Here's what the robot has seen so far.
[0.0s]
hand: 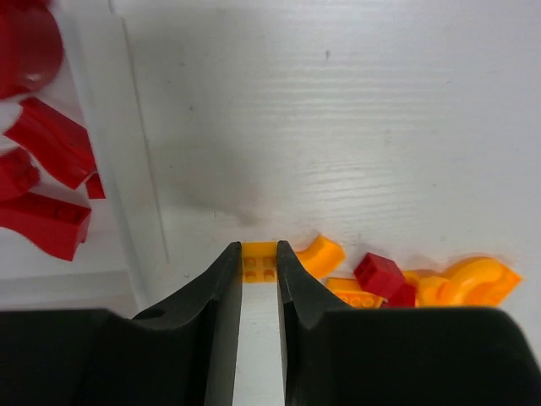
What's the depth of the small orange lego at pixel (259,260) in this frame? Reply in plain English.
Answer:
Roughly 14.2 cm from the viewpoint.
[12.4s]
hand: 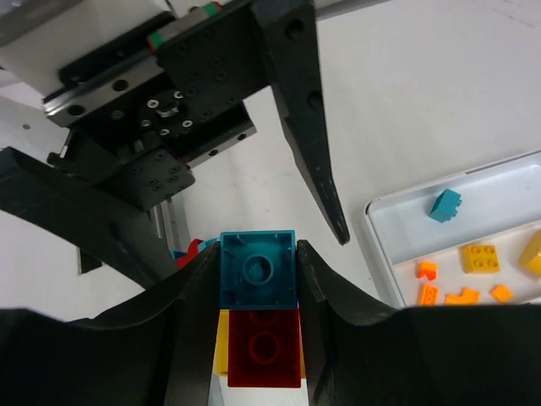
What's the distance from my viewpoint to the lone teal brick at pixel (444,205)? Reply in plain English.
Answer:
The camera is 40.8 cm from the lone teal brick at pixel (444,205).
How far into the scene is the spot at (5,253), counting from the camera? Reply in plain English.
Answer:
Estimated at 48.9 cm.
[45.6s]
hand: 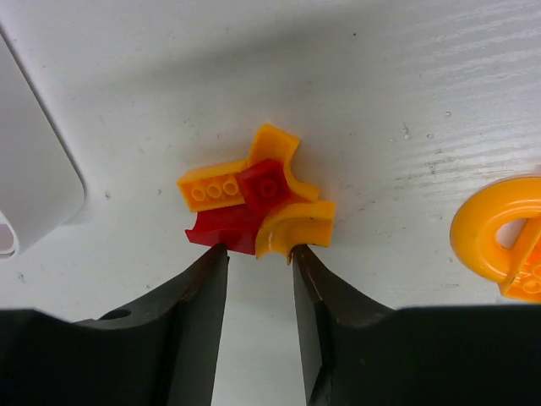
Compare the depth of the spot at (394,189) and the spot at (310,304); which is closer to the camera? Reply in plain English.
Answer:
It's the spot at (310,304).
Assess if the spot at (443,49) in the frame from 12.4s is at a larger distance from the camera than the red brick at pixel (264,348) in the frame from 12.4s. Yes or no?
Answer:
Yes
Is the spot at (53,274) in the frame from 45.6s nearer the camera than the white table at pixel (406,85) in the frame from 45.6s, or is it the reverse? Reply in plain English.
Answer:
That's the white table at pixel (406,85) in the frame from 45.6s.
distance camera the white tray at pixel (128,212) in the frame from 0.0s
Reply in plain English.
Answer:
14.8 cm from the camera.
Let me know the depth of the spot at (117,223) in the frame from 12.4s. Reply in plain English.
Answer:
I'd estimate 16.0 cm.
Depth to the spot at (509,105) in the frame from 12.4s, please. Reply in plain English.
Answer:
Somewhere near 49.4 cm.
